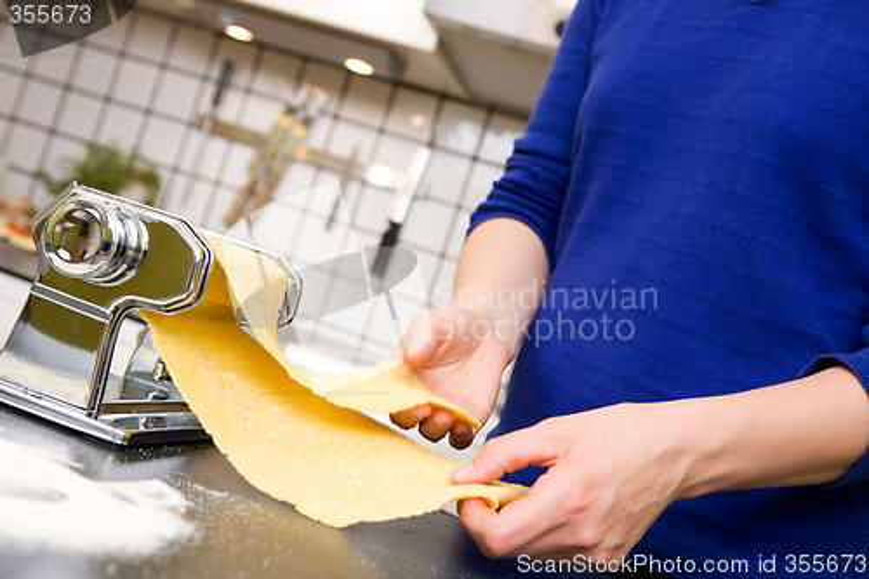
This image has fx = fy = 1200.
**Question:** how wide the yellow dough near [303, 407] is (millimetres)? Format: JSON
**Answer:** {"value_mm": 126}

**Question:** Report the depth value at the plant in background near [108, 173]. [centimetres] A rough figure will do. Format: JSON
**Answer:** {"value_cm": 248}

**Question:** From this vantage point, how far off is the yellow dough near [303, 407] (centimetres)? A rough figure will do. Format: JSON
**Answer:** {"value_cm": 85}

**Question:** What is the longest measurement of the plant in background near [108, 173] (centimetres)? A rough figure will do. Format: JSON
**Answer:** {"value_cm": 26}

